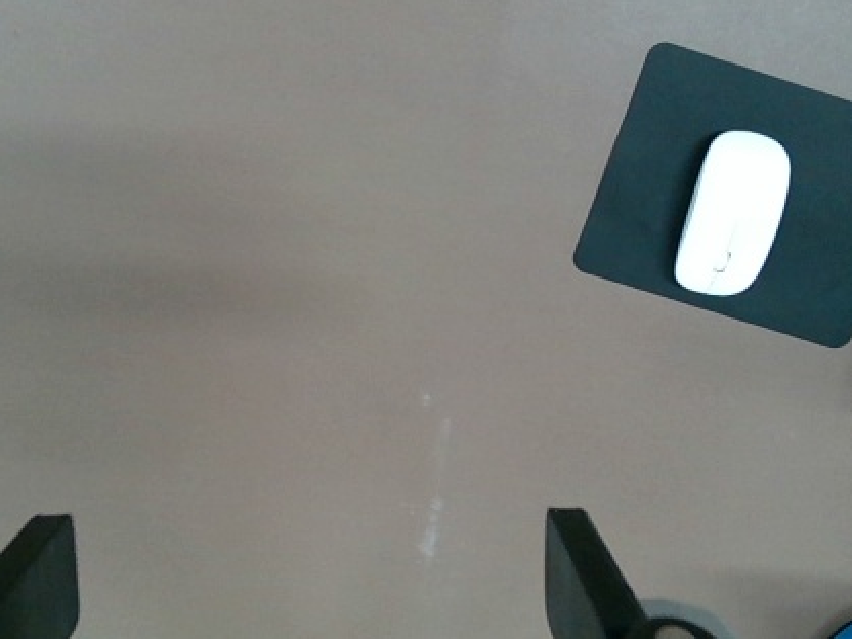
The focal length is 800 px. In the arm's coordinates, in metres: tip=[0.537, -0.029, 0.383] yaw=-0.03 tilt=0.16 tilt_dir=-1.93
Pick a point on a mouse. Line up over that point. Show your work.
Mouse: pixel (738, 201)
Where the gripper would land: (378, 180)
Error right in the picture ≈ 0.235 m
Error up in the picture ≈ -0.014 m
Picture right, in the arm's axes = (cos(yaw), sin(yaw)) = (cos(-0.03), sin(-0.03)) = (1.000, -0.030)
Picture up, in the arm's axes = (-sin(yaw), cos(yaw)) = (0.030, 1.000)
Move = error right × picture right + error up × picture up = 0.235 × (1.000, -0.030) + (-0.014) × (0.030, 1.000) = (0.235, -0.021) m
Goal = tip + move = (0.537, -0.029) + (0.235, -0.021) = (0.772, -0.050) m
Length of the move = √(0.235² + (-0.021)²) = 0.236 m
Lined up already (within 0.02 m)? 0.236 ≥ 0.02, so no
